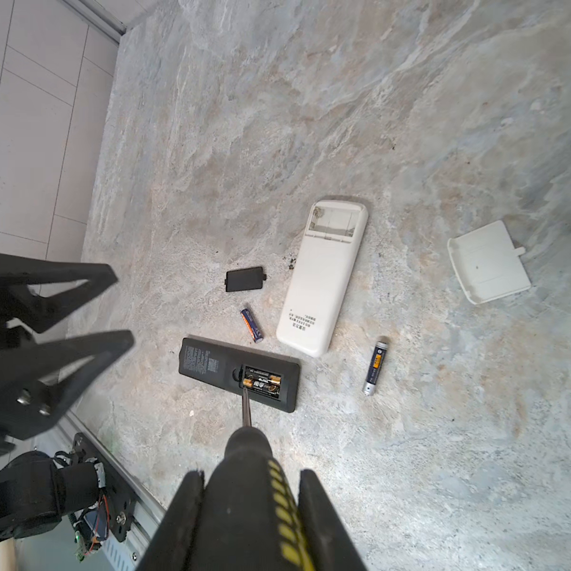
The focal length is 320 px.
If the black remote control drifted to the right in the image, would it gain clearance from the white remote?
No
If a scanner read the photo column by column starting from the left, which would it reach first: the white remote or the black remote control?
The black remote control
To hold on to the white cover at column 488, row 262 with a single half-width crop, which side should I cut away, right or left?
Left
